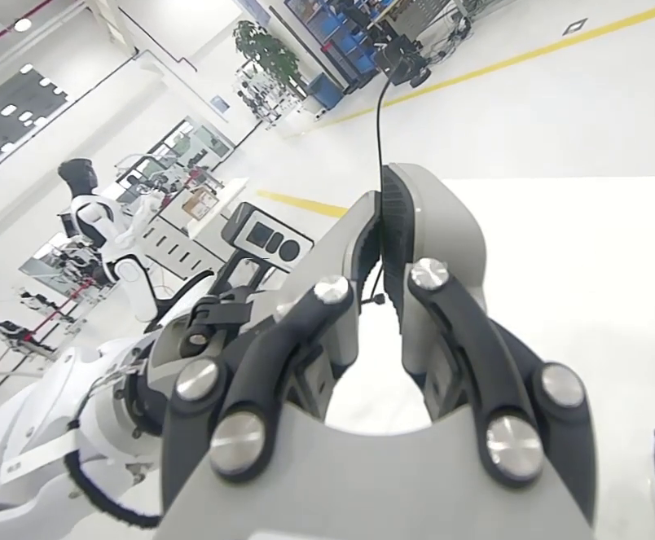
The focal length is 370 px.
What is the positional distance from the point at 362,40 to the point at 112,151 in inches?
176.42

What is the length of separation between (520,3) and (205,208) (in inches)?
128.96

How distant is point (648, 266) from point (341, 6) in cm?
471.7

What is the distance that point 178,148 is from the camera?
20.135ft

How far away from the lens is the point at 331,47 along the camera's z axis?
167.61 inches

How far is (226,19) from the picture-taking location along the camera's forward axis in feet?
19.186

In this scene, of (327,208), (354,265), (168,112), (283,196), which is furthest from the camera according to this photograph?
(168,112)

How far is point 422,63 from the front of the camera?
3.250 m

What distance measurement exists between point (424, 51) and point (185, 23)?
180.23 inches

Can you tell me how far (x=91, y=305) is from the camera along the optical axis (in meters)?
5.590

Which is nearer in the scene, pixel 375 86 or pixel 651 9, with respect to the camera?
pixel 651 9

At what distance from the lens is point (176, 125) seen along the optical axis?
6.241 meters

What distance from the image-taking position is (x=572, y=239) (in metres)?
0.371

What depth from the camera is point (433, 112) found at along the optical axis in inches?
101.52

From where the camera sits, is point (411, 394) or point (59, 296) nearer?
point (411, 394)

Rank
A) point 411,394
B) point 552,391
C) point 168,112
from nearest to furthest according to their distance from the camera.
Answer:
point 552,391
point 411,394
point 168,112

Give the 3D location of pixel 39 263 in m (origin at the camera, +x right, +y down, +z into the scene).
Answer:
(-3.830, -0.209, 5.627)

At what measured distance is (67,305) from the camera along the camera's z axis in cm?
552.4

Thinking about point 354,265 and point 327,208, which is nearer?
point 354,265

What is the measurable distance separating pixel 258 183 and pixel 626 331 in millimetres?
5079

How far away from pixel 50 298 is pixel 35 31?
399.1 centimetres

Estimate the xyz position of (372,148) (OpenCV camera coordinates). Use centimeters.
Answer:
(40.8, -110.0, 309.5)

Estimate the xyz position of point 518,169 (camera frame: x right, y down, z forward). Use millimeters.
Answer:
(895, -468, 1532)
